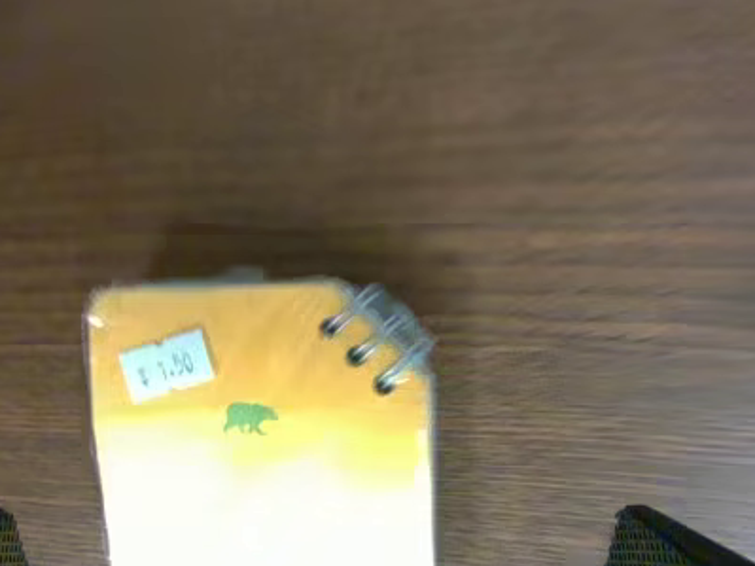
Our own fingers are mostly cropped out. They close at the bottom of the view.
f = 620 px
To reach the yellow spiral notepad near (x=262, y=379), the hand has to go left.
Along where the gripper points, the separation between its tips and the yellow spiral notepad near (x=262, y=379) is 2 in.
